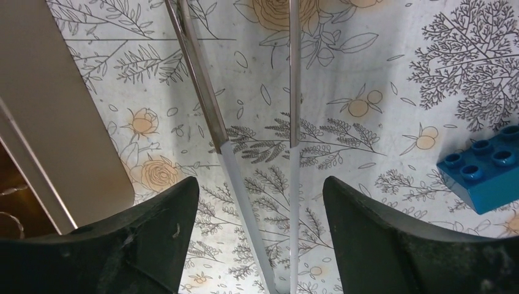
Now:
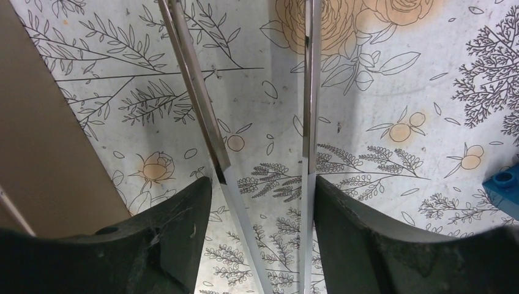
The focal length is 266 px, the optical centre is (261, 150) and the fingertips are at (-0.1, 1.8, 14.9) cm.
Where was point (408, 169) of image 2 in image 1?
[365, 144]
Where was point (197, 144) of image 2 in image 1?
[178, 104]
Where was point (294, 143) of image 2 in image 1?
[261, 109]
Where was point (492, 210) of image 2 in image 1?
[445, 191]
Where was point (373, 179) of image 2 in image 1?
[332, 150]
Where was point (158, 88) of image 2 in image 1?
[147, 52]
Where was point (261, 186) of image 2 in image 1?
[231, 147]
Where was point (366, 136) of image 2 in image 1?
[326, 109]
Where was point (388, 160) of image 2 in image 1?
[346, 133]
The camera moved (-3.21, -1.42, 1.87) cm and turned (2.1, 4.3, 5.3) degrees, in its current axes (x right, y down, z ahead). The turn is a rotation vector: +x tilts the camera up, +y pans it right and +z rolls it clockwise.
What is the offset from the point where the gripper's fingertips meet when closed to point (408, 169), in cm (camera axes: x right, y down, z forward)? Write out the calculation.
Match in image 1: (365, 144)
Lens distortion: small
With the camera's turn undone = (365, 144) rotated by (-2.1, -4.3, -5.3) degrees = (342, 145)
Parallax in x = 342 - 408 = -66 px
Pixels from centre = 342 - 261 = 81 px
Depth = (focal length · move right - pixels from centre · move ahead) / parallax = (266 · (-3.21) - 81 · 1.87) / (-66) = (-853.86 - 151.47) / (-66) = -1005.33 / (-66) = 15.2 cm
Right of the camera = (x - centre x) · depth / focal length = (408 - 261) · 15.2 / 266 = 8.4 cm
Down from the camera = (y - centre y) · depth / focal length = (169 - 150) · 15.2 / 266 = 1.1 cm
Offset = (right, down, depth) - fingertips = (8.4, 1.1, 15.2) - (-0.1, 1.8, 14.9) = (8.5, -0.7, 0.3) cm
Between the fingers? no
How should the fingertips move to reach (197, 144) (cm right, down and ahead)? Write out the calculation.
Match in image 1: (178, 104)
Lens distortion: small
With the camera's turn undone = (178, 104) rotated by (-2.1, -4.3, -5.3) degrees = (152, 122)
Parallax in x = 152 - 197 = -45 px
Pixels from centre = 152 - 261 = -109 px
Depth = (focal length · move right - pixels from centre · move ahead) / parallax = (266 · (-3.21) - (-109) · 1.87) / (-45) = (-853.86 - (-203.83)) / (-45) = -650.03 / (-45) = 14.4 cm
Right of the camera = (x - centre x) · depth / focal length = (197 - 261) · 14.4 / 266 = -3.5 cm
Down from the camera = (y - centre y) · depth / focal length = (144 - 150) · 14.4 / 266 = -0.3 cm
Offset = (right, down, depth) - fingertips = (-3.5, -0.3, 14.4) - (-0.1, 1.8, 14.9) = (-3.4, -2.1, -0.5) cm
Between the fingers? no
